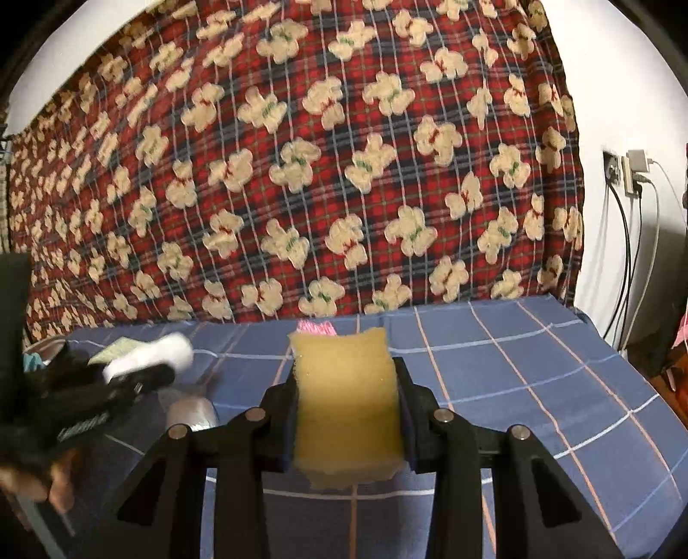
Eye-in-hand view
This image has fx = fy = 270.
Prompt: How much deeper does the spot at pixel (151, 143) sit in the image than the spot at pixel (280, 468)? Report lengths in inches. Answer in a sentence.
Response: The extra depth of the spot at pixel (151, 143) over the spot at pixel (280, 468) is 8.9 inches.

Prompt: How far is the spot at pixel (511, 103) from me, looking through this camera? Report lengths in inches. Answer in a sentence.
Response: From where the picture was taken, the spot at pixel (511, 103) is about 11.0 inches away.

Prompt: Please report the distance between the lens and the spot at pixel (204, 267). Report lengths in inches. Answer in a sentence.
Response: Looking through the camera, the spot at pixel (204, 267) is about 15.4 inches away.

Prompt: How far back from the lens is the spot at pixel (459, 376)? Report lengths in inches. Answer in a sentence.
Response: The camera sees the spot at pixel (459, 376) at a depth of 10.0 inches.

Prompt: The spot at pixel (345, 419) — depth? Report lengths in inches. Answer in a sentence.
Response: The distance from the camera to the spot at pixel (345, 419) is 3.4 inches.

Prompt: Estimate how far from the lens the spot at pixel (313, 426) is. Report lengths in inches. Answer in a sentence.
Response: The photo places the spot at pixel (313, 426) at a depth of 3.3 inches.

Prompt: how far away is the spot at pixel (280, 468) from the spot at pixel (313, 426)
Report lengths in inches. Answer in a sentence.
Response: Between the spot at pixel (313, 426) and the spot at pixel (280, 468), the distance is 0.9 inches.

